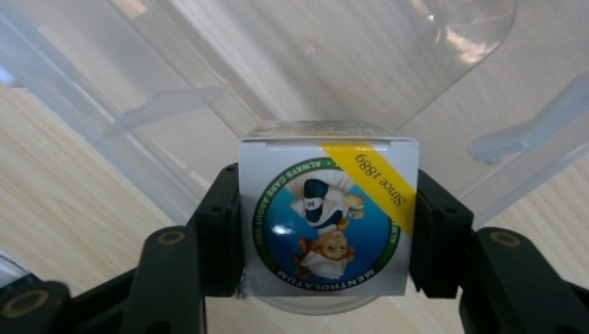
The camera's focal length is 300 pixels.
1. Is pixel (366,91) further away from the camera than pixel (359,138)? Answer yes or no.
yes
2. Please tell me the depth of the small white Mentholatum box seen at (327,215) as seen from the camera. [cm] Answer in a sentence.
From the lens, the small white Mentholatum box seen at (327,215) is about 7.4 centimetres away.
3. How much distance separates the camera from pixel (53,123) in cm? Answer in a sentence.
The depth at pixel (53,123) is 19.4 centimetres.
